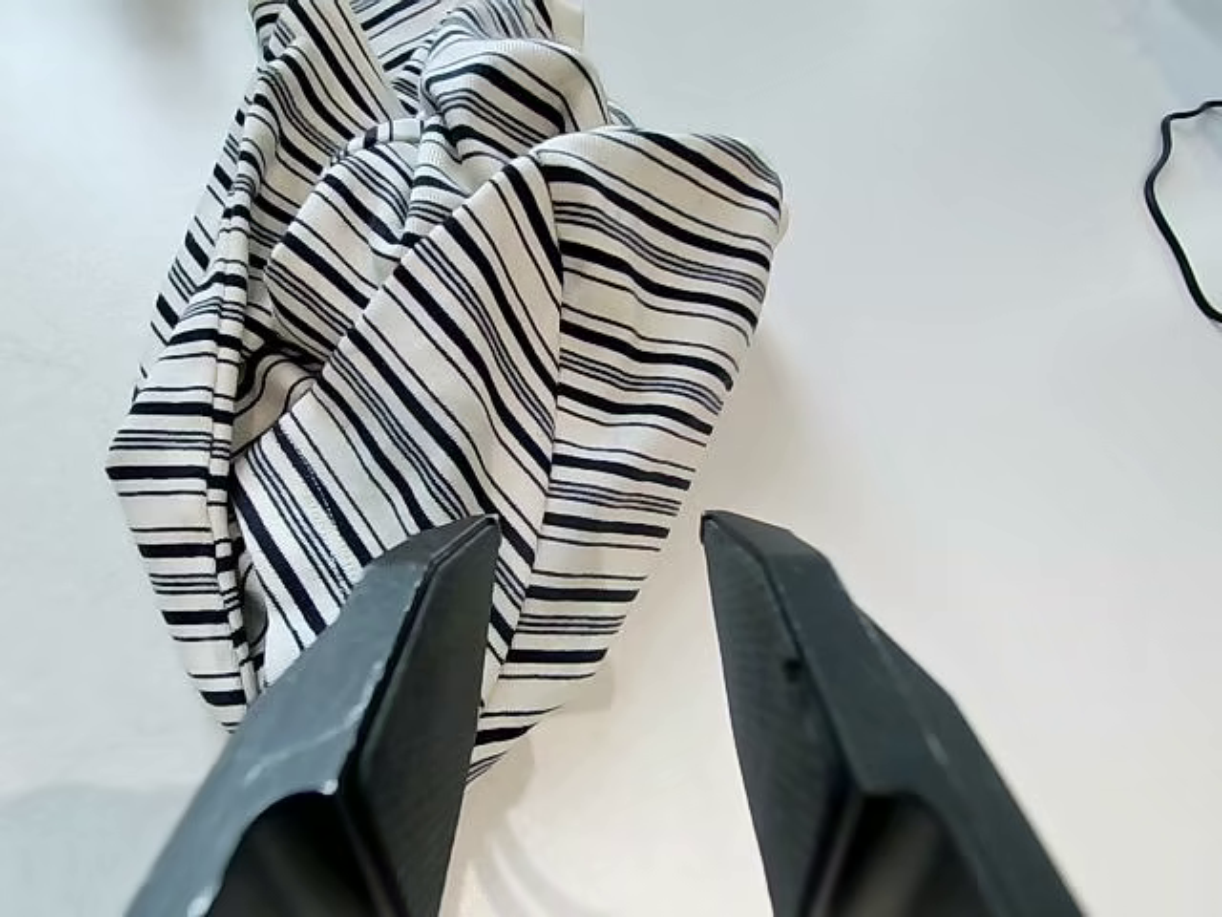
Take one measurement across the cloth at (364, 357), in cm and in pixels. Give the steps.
Physical span ≈ 16.7 cm
Endpoints: (161, 293), (697, 462)
Apparent span = sqrt((697 - 161)^2 + (462 - 293)^2) = 562 px
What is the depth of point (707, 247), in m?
0.16
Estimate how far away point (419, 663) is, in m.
0.07
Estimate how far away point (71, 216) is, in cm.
18.4
